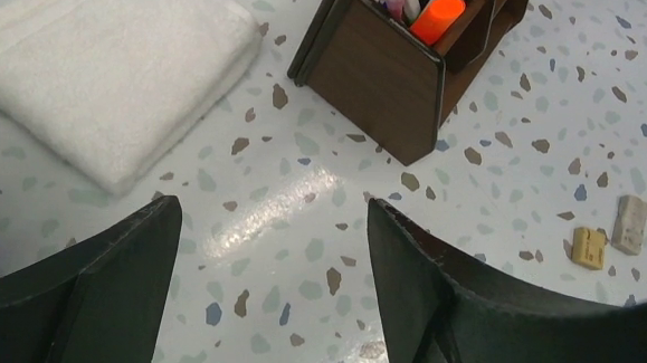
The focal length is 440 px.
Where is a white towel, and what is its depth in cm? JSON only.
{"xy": [108, 58], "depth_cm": 34.4}
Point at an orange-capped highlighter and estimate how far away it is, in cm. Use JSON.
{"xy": [444, 10], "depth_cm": 26.8}
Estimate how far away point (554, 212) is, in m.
0.401
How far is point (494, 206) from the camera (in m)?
0.393
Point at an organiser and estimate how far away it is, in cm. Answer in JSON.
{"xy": [397, 86], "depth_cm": 31.7}
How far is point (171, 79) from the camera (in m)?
0.344
